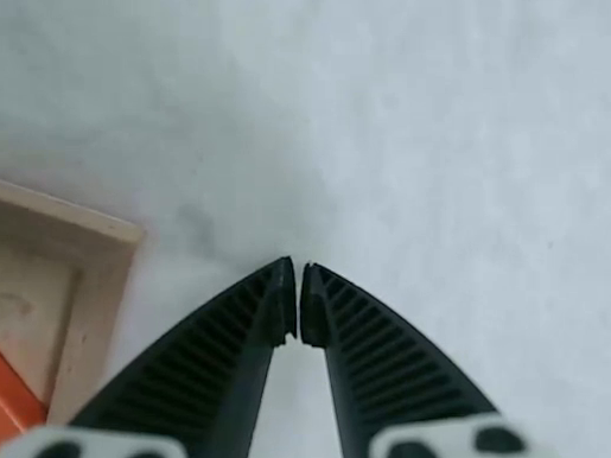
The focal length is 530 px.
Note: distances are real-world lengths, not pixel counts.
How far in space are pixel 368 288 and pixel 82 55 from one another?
0.265ft

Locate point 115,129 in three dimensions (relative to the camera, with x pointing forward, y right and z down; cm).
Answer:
(11.5, -4.0, -2.1)

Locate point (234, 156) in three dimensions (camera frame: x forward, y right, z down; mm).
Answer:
(117, -16, -16)

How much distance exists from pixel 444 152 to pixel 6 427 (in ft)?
0.403

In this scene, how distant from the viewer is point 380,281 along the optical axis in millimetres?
129

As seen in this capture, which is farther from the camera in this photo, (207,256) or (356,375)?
(207,256)

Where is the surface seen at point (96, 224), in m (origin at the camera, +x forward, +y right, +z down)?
(0.117, -0.045, -0.001)

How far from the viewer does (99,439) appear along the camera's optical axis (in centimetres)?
7.7

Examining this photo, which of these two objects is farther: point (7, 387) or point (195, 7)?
point (7, 387)

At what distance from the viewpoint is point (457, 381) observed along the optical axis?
90mm

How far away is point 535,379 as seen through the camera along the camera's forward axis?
0.140 meters

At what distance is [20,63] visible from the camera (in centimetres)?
11.0

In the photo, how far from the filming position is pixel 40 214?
114mm

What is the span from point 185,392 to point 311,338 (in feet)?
0.114

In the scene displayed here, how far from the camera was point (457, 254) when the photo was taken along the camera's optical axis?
0.126 m

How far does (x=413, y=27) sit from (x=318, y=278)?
5.6cm

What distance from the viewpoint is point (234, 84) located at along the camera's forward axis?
11.1 centimetres

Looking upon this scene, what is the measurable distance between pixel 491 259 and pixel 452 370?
42 mm

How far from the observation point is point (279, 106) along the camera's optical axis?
0.112m
